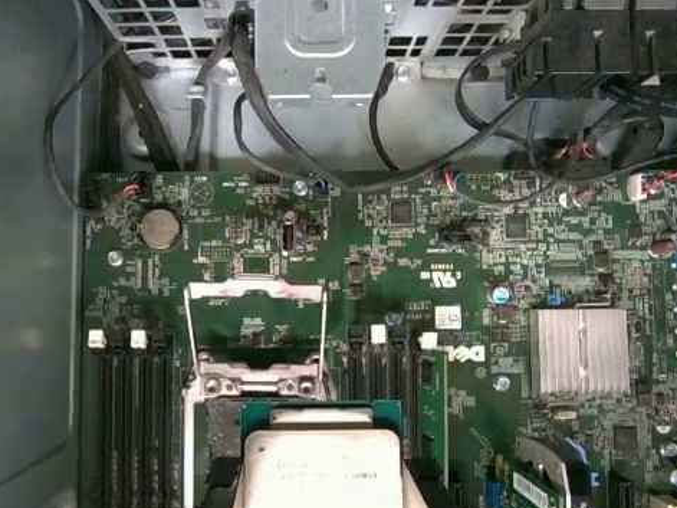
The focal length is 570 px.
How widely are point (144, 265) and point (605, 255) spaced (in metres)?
0.234

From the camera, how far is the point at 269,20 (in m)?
0.214

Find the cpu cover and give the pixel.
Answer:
(256,288)

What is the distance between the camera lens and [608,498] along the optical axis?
0.290 meters

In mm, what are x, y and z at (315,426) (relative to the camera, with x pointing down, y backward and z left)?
(49, -160, 7)

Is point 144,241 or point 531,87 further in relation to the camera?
point 144,241

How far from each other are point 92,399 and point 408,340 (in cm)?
16.0

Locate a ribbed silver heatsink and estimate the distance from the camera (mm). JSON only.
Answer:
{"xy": [579, 351], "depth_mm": 286}

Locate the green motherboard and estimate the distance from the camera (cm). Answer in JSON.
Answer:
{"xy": [483, 245], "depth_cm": 29.5}

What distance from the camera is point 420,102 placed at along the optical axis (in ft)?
1.026

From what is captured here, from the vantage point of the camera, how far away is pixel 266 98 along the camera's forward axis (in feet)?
0.712

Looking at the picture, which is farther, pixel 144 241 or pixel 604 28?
pixel 144 241

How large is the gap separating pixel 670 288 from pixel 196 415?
24.7cm

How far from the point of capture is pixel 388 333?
28.2 cm

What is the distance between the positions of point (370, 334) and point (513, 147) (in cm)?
13.0

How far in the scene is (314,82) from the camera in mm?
213

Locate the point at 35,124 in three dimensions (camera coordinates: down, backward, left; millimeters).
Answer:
(-56, -234, 130)

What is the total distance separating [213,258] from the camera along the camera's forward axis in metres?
0.286

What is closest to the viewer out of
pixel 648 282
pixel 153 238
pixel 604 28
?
pixel 604 28

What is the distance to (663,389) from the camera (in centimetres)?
29.6
